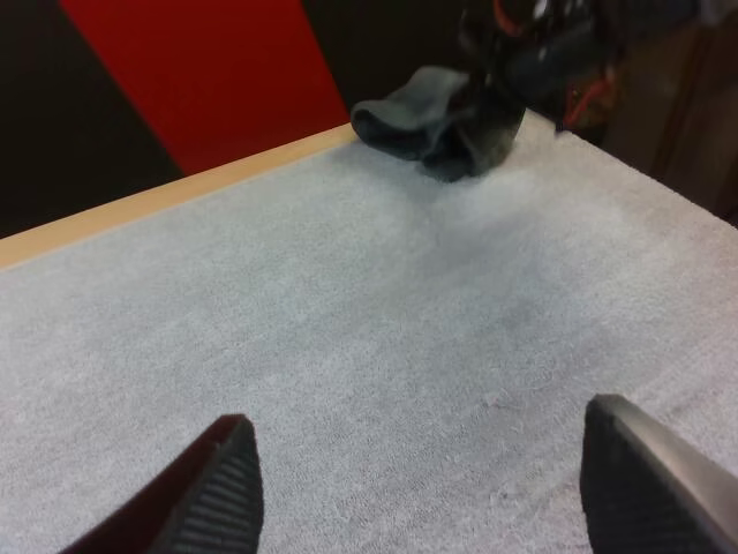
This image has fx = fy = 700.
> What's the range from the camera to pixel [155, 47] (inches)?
around 32.2 inches
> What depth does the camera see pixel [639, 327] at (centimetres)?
around 51.4 centimetres
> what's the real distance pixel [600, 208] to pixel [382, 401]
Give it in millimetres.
around 280 millimetres
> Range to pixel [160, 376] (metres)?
around 0.463 metres
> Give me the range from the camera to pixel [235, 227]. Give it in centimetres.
around 56.9 centimetres
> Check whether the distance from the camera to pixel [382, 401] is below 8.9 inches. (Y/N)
N
